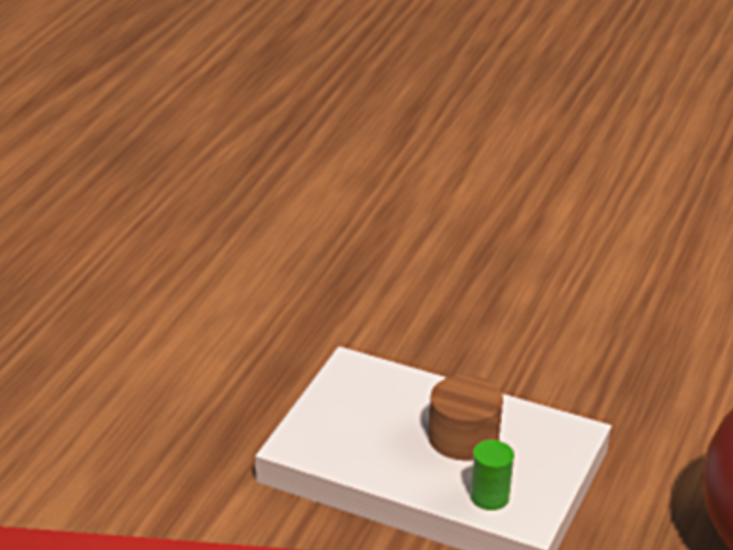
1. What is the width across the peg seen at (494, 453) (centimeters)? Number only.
1.1
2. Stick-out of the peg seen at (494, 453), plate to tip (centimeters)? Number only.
1.7
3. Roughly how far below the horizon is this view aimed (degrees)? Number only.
35
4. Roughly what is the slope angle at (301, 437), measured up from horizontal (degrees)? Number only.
0
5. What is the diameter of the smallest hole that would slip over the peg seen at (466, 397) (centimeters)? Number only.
2.1
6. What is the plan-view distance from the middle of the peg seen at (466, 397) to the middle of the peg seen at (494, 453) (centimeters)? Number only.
2.6
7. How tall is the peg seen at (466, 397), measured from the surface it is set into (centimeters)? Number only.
1.5
